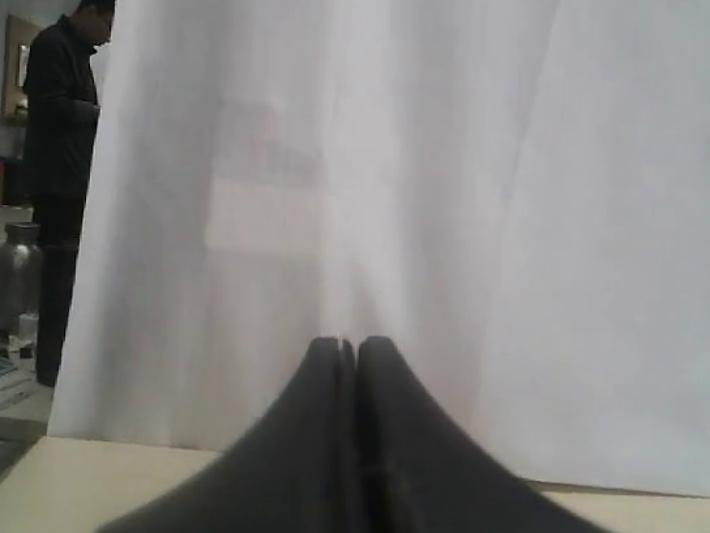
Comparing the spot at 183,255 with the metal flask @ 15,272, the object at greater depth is the metal flask @ 15,272.
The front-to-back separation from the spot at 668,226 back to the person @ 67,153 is 144.3 centimeters.
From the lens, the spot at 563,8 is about 61.8 centimeters away.
